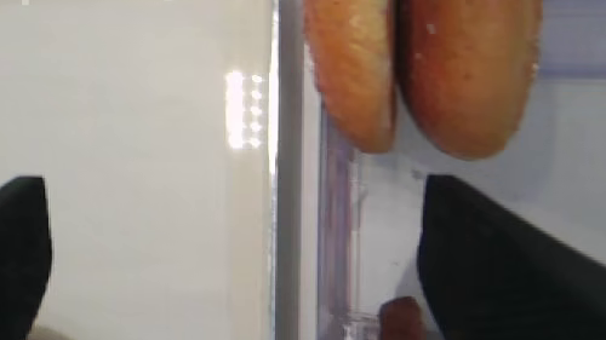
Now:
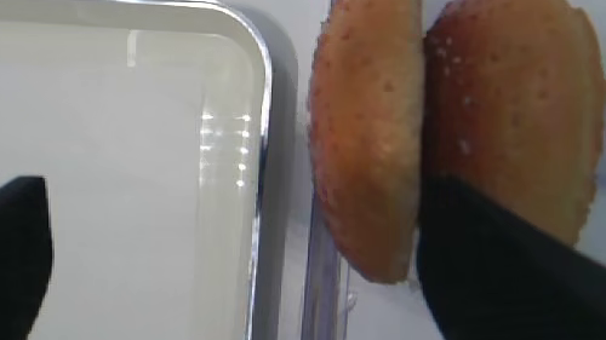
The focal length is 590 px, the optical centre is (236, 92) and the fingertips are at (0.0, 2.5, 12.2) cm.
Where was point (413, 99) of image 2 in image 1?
out of view
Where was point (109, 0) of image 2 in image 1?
out of view
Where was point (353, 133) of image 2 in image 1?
[333, 19]
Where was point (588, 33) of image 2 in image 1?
out of view
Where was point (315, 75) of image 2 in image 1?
out of view
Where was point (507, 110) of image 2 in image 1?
out of view
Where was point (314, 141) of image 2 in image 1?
[307, 34]
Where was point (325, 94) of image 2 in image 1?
out of view
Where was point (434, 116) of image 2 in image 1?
[408, 9]
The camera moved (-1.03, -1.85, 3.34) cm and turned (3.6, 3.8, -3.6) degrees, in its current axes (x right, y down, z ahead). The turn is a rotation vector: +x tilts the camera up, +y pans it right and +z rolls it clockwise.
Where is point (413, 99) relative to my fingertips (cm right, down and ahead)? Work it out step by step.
Match in image 1: out of view, so can't triangulate
Estimated depth ≈ 13.5 cm
Right of the camera = (x - centre x) × depth / focal length = (413 - 236) × 13.5 / 590 = 4.0 cm
Down from the camera = (y - centre y) × depth / focal length = (99 - 92) × 13.5 / 590 = 0.2 cm
From the fingertips = (right, down, depth) - fingertips = (4.0, 0.2, 13.5) - (0.0, 2.5, 12.2) = (4.0, -2.3, 1.3) cm
Between the fingers? no
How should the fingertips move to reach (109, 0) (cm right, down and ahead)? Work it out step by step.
Match in image 1: out of view, so can't triangulate
Estimated depth ≈ 23.5 cm
Right of the camera = (x - centre x) × depth / focal length = (109 - 236) × 23.5 / 590 = -5.1 cm
Down from the camera = (y - centre y) × depth / focal length = (0 - 92) × 23.5 / 590 = -3.7 cm
From the fingertips = (right, down, depth) - fingertips = (-5.1, -3.7, 23.5) - (0.0, 2.5, 12.2) = (-5.1, -6.2, 11.3) cm
Between the fingers? no
